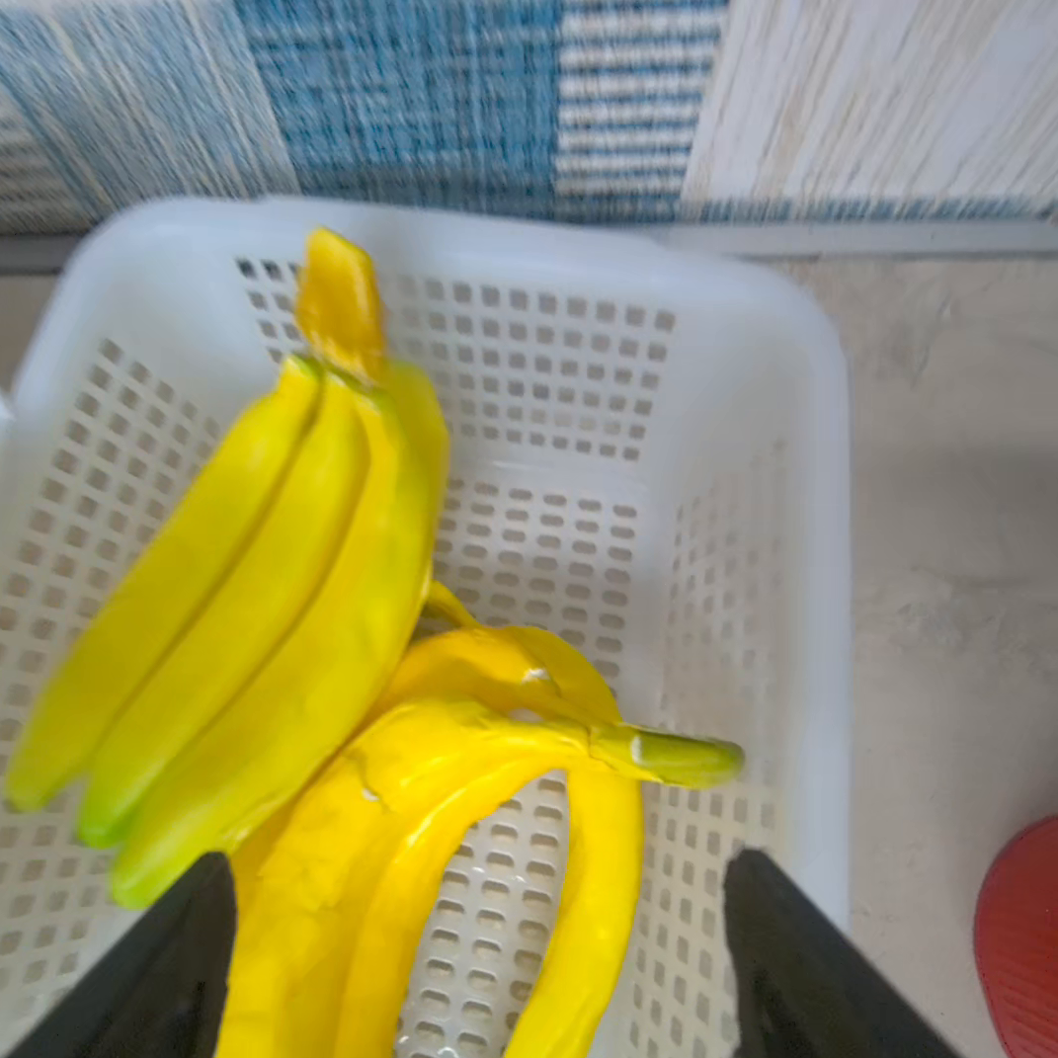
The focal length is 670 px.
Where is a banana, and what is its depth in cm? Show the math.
Location: (192, 554)
Edges: (136, 564), (202, 612)
Size in pixels = sqrt((202 - 136)^2 + (612 - 564)^2) = 82 px
Actual size ≈ 2.9 cm
Depth = focal length * actual size / size in pixels = 670 * 2.9 / 82 = 23.7 cm
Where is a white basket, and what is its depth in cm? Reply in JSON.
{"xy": [640, 376], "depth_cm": 26.8}
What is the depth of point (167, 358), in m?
0.257
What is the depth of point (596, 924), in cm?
23.2
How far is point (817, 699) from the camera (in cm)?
18.9
